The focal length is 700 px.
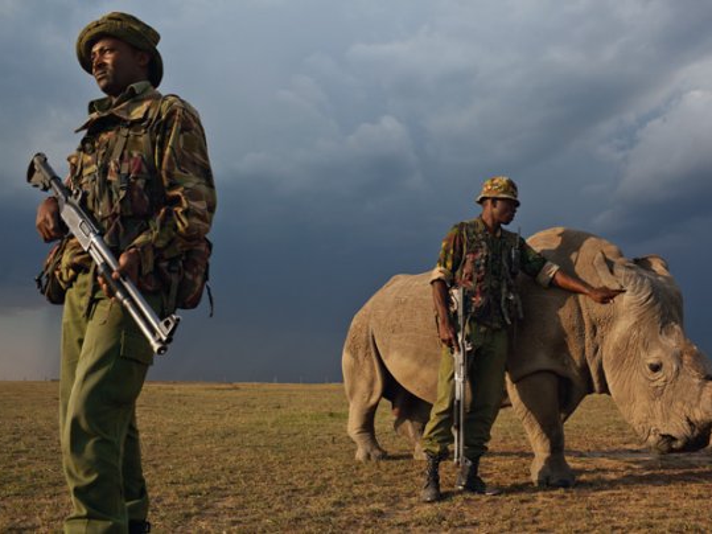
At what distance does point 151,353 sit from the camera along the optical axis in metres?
3.32

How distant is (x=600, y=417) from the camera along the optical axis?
14738 mm

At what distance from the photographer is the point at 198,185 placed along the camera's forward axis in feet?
11.4

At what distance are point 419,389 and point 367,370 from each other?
103 cm

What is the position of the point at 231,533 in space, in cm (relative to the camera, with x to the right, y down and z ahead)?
(-87, 186, 495)

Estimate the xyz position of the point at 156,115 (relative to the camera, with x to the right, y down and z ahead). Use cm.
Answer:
(-100, -76, 355)

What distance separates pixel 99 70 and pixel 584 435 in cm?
945

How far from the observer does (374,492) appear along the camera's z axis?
636 cm

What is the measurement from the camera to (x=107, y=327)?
3.24 meters

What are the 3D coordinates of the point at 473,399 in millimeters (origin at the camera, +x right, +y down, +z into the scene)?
(1070, 1208, 6372)

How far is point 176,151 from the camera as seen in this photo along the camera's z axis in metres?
3.47

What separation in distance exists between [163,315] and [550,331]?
4.30 meters

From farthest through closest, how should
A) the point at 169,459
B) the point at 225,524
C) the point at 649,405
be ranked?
1. the point at 169,459
2. the point at 649,405
3. the point at 225,524

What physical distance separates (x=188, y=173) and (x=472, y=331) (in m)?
3.48

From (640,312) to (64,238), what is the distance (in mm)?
4998

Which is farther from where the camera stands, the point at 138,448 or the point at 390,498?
the point at 390,498

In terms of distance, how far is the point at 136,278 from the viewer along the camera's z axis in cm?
328

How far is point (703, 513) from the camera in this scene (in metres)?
5.33

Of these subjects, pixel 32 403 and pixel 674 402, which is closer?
pixel 674 402

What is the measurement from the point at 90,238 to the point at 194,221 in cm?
50

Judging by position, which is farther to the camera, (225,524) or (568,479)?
(568,479)

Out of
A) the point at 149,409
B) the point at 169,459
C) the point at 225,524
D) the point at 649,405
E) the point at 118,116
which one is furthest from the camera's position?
the point at 149,409

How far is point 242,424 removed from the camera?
42.4ft
